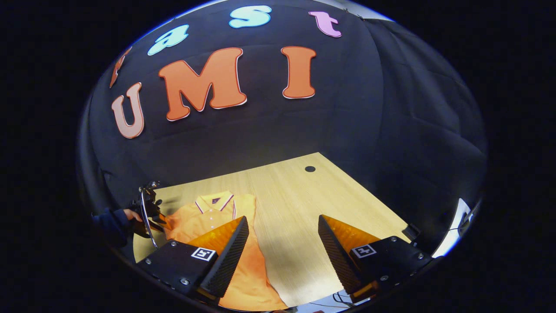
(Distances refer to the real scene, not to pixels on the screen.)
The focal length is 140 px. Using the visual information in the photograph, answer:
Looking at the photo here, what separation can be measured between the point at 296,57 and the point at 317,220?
71.7 cm

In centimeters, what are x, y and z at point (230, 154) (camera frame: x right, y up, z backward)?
(-23.1, 2.8, -64.0)

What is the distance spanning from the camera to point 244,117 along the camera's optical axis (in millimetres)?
551

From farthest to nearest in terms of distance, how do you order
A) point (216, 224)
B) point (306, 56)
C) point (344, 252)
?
point (306, 56)
point (216, 224)
point (344, 252)

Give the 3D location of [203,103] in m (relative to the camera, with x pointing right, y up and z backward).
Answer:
(-0.298, 0.254, -0.448)

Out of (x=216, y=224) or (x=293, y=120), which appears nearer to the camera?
(x=216, y=224)

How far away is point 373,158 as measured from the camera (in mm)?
763

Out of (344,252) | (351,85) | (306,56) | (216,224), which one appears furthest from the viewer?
(351,85)

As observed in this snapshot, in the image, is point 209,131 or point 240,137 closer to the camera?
point 209,131

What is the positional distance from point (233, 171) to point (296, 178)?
12.85 inches

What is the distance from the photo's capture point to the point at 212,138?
560mm

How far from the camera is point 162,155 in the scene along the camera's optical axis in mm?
506

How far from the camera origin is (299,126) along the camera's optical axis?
0.660 metres

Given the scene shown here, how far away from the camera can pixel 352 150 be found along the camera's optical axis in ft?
2.594

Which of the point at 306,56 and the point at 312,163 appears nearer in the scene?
the point at 306,56

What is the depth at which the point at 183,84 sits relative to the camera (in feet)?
1.208

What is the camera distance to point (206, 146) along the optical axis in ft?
1.872

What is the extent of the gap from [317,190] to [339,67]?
68.1cm

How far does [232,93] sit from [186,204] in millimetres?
572

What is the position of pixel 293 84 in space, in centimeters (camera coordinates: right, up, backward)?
(6.4, 36.8, -51.6)

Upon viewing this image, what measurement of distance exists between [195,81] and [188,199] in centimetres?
57.8

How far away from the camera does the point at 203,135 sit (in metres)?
0.535

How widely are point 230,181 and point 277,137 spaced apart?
1.096 ft
